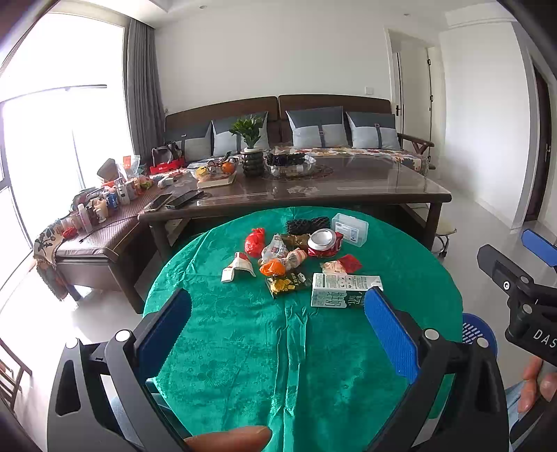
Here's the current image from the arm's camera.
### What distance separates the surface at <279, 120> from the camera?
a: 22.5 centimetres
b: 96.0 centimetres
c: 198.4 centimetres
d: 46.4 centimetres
c

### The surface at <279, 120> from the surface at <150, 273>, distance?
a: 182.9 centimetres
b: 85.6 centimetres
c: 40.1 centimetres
a

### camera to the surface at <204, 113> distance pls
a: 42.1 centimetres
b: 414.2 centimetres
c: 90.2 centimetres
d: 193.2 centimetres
d

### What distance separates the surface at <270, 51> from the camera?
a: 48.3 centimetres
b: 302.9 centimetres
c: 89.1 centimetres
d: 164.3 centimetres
d

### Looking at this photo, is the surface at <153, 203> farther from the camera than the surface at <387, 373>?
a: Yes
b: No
a

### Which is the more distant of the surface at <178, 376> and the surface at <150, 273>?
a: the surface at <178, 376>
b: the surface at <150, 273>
b

